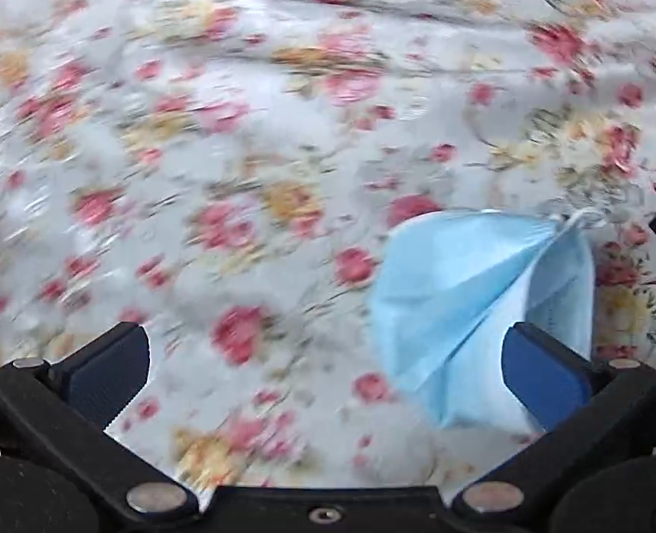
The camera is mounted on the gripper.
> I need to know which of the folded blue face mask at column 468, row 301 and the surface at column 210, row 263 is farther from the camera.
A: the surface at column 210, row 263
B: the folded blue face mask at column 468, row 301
A
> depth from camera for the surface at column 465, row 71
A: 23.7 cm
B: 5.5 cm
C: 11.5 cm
A
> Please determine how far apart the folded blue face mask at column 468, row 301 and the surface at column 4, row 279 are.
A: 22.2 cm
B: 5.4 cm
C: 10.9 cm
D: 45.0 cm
A
